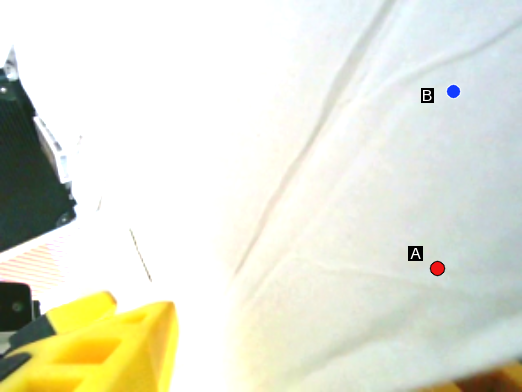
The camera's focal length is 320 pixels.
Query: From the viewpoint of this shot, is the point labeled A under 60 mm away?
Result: No.
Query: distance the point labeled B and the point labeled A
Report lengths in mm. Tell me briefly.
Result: roughly 43 mm
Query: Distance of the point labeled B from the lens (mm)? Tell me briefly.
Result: Estimated at 61 mm.
